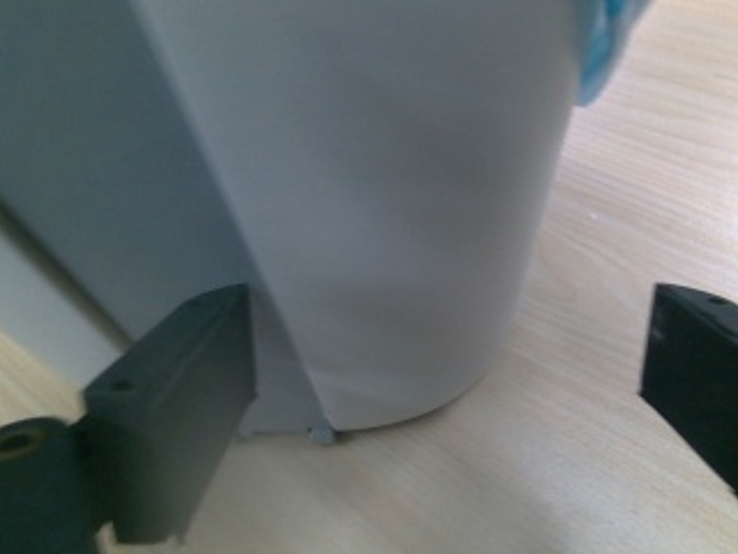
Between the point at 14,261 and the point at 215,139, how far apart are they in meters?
0.039

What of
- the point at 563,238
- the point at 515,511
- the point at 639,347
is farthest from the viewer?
the point at 563,238

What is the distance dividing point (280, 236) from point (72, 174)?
1.34 inches

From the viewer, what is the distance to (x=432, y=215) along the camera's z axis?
10.2 centimetres

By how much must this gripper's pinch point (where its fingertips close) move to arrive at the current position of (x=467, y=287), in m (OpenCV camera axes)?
(0.008, -0.004, 0.014)

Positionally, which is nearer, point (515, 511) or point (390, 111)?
point (390, 111)

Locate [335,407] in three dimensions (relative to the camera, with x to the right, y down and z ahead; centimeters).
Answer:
(-1.0, 3.8, 14.9)

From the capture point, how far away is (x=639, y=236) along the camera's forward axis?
0.204 m

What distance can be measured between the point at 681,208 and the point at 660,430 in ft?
0.345

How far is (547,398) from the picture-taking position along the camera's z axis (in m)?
0.169

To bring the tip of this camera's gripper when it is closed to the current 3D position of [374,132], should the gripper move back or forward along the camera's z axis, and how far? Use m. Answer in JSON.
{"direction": "back", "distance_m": 0.027}

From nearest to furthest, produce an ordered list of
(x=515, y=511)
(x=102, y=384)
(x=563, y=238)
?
(x=102, y=384) → (x=515, y=511) → (x=563, y=238)

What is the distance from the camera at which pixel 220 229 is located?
89 mm

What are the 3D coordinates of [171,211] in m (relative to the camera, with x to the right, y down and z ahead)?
(-0.037, -0.012, 0.096)

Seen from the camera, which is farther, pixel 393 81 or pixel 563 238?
pixel 563 238

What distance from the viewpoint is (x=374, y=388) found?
148 mm

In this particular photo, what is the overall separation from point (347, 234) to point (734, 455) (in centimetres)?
7.6

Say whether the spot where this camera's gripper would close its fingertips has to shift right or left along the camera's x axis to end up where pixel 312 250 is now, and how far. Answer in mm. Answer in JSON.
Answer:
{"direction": "left", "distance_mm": 28}

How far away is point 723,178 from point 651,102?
64 millimetres

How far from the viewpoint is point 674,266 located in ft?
0.636

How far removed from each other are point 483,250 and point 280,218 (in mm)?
49

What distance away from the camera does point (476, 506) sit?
0.150 meters

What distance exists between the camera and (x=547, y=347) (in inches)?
7.08

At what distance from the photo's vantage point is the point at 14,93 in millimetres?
65

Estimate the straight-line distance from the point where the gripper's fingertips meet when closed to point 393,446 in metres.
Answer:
0.072

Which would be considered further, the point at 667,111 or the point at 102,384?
the point at 667,111

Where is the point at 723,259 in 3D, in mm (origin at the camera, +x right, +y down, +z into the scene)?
(144, -7, 193)
